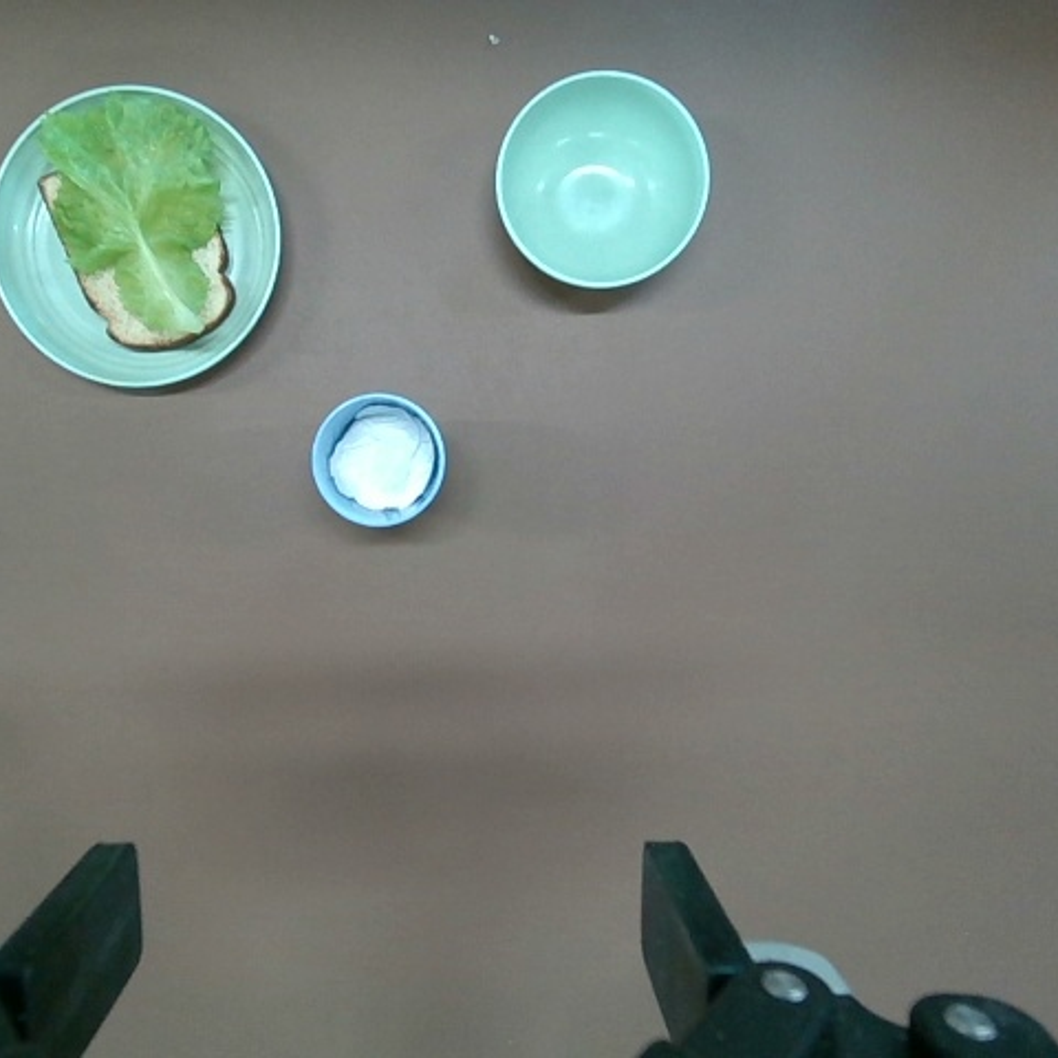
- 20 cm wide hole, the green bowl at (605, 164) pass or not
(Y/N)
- Y
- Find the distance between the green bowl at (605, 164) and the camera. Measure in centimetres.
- 58 cm
